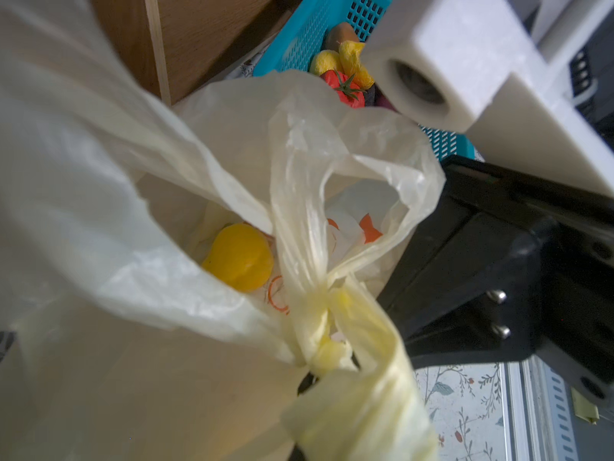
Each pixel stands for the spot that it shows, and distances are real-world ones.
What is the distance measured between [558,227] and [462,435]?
30.6cm

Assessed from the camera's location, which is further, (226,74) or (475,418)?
(226,74)

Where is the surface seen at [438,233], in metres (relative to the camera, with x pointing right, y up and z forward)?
(0.054, -0.001, 0.101)

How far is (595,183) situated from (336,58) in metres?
0.376

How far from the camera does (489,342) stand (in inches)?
4.07

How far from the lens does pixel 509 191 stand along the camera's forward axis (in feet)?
0.309

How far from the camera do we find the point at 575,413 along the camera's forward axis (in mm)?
332

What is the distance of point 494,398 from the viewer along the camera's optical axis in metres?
0.306

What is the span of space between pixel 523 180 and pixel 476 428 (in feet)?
1.060

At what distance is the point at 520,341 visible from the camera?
0.098 m

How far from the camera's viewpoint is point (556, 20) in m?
0.055

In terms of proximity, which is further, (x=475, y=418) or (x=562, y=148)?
(x=475, y=418)

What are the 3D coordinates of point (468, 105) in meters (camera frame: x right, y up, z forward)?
(0.039, 0.028, 0.059)

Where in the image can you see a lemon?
[242, 256]

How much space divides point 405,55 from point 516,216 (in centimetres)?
6.4

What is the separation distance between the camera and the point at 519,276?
81mm

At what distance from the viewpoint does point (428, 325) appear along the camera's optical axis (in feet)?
0.380

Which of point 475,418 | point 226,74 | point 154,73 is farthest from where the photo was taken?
point 226,74
